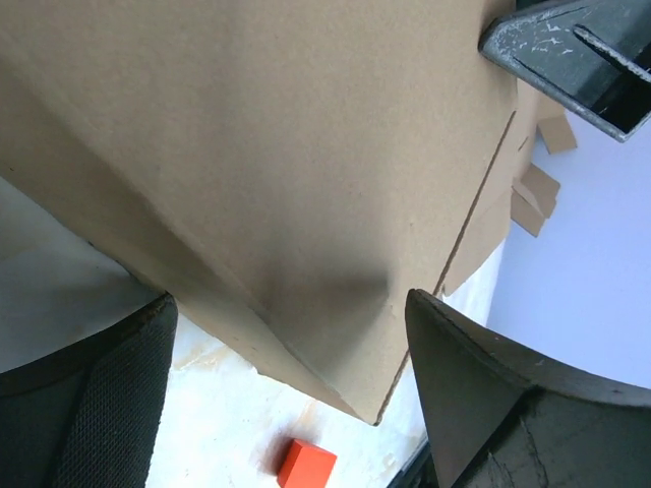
range to pixel (241, 393) (centimeters) = 20
pixel (20, 165) z distance from camera (centimeters) = 8
nearest pick (pixel (374, 341), pixel (174, 178)) = pixel (174, 178)
measured distance pixel (114, 381) to pixel (174, 178) (centimeters) = 5
